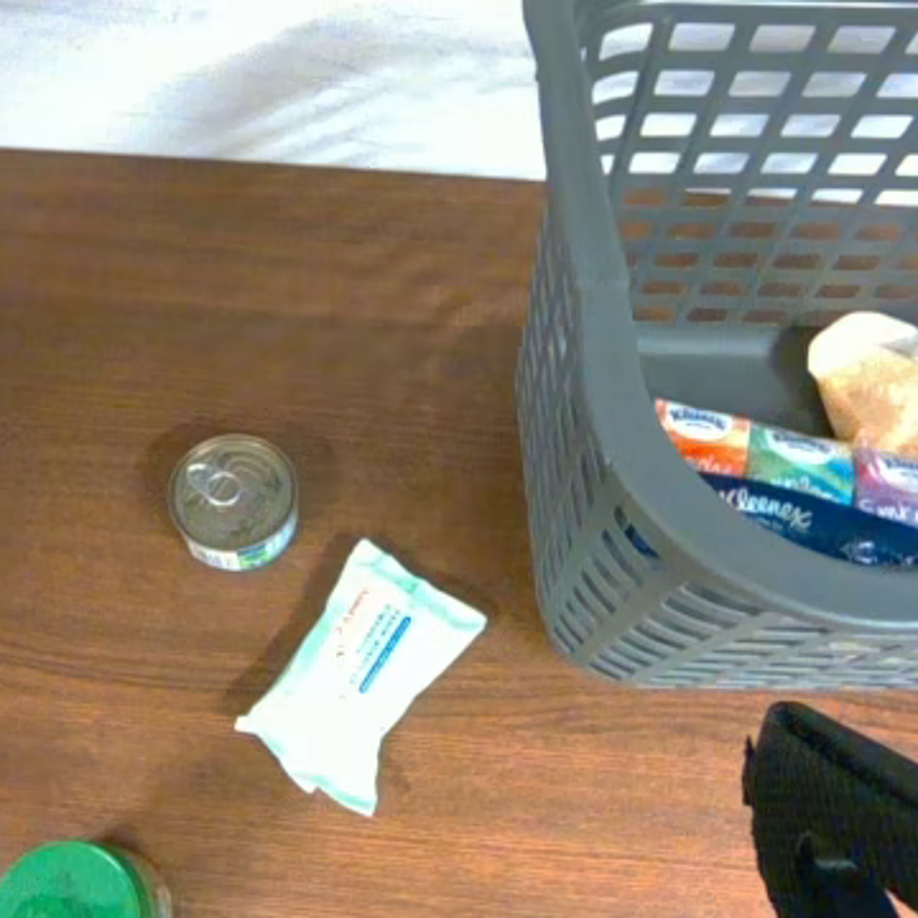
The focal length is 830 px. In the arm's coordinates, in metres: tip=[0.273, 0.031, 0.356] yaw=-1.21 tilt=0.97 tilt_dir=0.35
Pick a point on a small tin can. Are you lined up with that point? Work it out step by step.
Small tin can: pixel (233, 488)
Where the gripper would land, going straight down: (336, 883)
Error right in the picture ~ -0.063 m
Error up in the picture ~ 0.204 m
Picture right, in the arm's axes = (cos(yaw), sin(yaw)) = (cos(-1.21), sin(-1.21)) = (0.353, -0.936)
Picture up, in the arm's axes = (-sin(yaw), cos(yaw)) = (0.936, 0.353)
Move = error right * picture right + error up * picture up = -0.063 * (0.353, -0.936) + 0.204 * (0.936, 0.353) = (0.169, 0.131) m
Target = tip + move = (0.273, 0.031) + (0.169, 0.131) = (0.442, 0.162) m
Length of the move = sqrt(0.169**2 + 0.131**2) = 0.214 m
Lined up (within 0.02 m)? 0.214 >= 0.02, so no
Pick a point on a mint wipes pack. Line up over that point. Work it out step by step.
Mint wipes pack: pixel (391, 633)
Where the gripper would land, going straight down: (336, 883)
Error right in the picture ~ 0.028 m
Error up in the picture ~ 0.121 m
Picture right, in the arm's axes = (cos(yaw), sin(yaw)) = (cos(-1.21), sin(-1.21)) = (0.353, -0.936)
Picture up, in the arm's axes = (-sin(yaw), cos(yaw)) = (0.936, 0.353)
Move = error right * picture right + error up * picture up = 0.028 * (0.353, -0.936) + 0.121 * (0.936, 0.353) = (0.123, 0.017) m
Target = tip + move = (0.273, 0.031) + (0.123, 0.017) = (0.396, 0.048) m
Length of the move = sqrt(0.123**2 + 0.017**2) = 0.124 m
Already lined up (within 0.02 m)? 0.124 >= 0.02, so no
